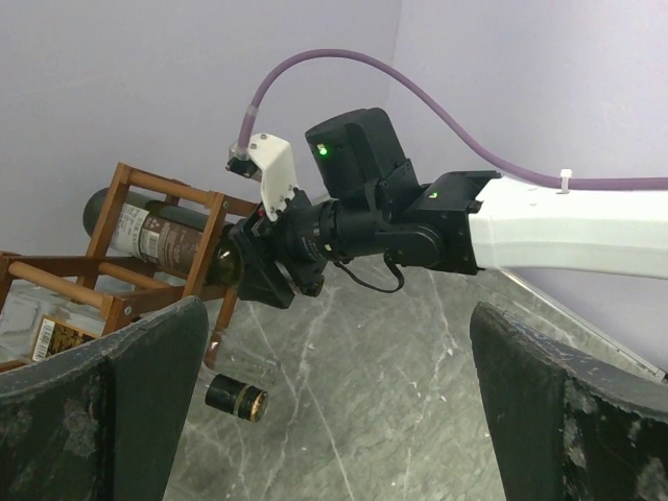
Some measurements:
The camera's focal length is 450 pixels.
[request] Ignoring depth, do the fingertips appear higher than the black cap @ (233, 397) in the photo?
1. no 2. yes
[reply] 2.
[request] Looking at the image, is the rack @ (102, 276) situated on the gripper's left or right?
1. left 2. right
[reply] 1.
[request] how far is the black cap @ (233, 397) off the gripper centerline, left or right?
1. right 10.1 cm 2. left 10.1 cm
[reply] 2.
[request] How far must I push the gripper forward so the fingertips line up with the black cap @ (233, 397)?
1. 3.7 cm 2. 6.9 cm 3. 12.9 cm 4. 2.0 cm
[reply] 2.
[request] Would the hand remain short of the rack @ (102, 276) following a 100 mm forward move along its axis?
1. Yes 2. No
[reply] 1.
